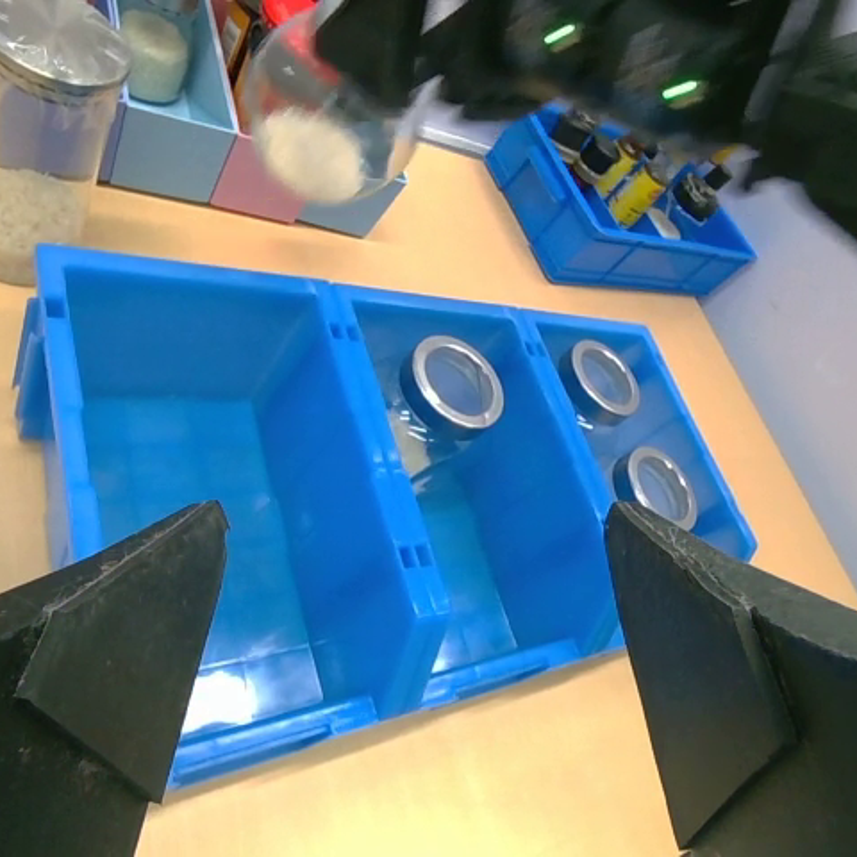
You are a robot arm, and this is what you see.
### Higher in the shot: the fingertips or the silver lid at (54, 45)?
the silver lid at (54, 45)

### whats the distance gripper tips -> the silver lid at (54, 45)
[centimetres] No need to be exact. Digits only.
32

